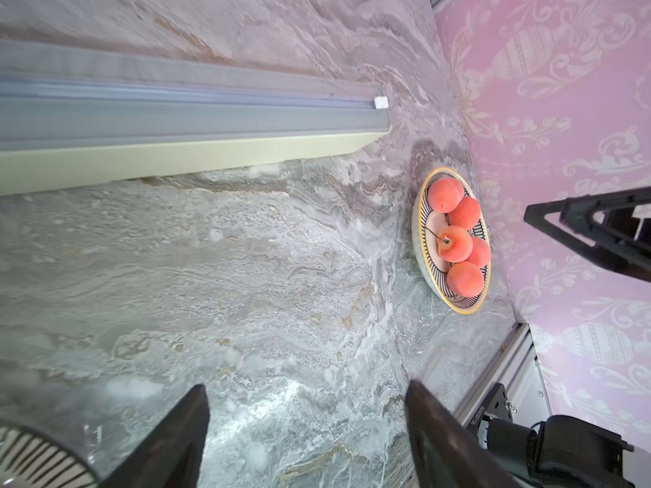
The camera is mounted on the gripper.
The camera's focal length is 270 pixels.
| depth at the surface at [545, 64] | 21.5 in |
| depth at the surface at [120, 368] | 6.8 in |
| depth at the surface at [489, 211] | 26.3 in |
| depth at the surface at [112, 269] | 6.9 in |
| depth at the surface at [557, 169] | 22.4 in |
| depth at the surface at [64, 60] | 5.0 in |
